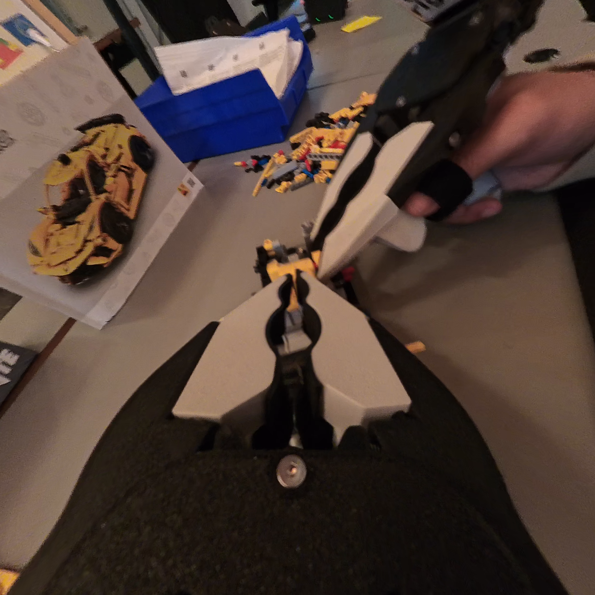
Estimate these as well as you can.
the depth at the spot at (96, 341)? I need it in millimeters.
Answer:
297 mm
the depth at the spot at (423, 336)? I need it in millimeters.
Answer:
187 mm
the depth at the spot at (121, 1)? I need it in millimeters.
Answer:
3096 mm
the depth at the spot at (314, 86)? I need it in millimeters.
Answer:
495 mm
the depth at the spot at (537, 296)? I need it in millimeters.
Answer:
177 mm
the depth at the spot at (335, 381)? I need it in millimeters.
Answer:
72 mm
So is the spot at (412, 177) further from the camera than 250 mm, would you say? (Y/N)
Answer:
N
